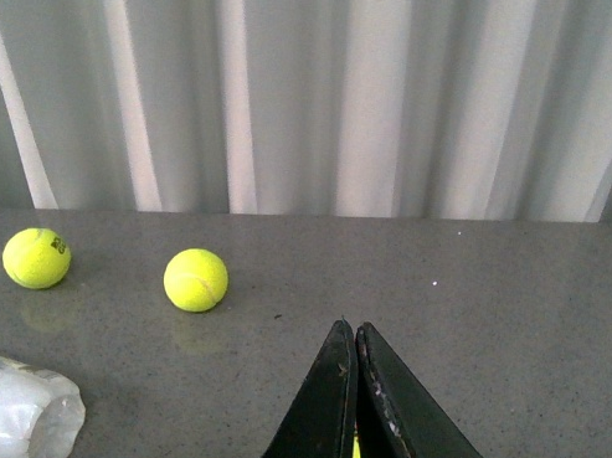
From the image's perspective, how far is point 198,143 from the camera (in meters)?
0.716

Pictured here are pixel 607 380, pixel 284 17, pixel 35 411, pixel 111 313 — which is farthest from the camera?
pixel 284 17

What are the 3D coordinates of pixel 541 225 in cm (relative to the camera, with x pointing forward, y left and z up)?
(72.2, -34.4, 0.6)

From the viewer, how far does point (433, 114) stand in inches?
27.09

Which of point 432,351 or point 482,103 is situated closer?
point 432,351

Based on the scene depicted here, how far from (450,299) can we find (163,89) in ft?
1.478

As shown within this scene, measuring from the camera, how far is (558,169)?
71.4cm

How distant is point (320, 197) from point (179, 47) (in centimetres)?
29.0

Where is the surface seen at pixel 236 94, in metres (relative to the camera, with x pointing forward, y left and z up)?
(0.648, 0.092, 0.177)

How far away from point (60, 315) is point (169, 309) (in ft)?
0.378

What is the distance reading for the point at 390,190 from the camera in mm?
722

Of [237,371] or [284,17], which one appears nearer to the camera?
[237,371]

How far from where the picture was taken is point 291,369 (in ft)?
1.538

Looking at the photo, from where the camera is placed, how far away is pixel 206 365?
0.471 m

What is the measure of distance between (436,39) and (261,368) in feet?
1.508

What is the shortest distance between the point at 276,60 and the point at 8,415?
48.5 centimetres

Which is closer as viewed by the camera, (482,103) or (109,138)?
(482,103)

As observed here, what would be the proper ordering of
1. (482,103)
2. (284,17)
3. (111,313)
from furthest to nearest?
(482,103), (284,17), (111,313)

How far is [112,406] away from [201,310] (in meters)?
0.136

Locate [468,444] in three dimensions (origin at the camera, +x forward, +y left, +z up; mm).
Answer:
(67, -22, -29)

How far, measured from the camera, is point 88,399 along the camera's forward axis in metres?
0.433

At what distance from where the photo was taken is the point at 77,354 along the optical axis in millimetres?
478

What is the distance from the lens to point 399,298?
1.861 ft
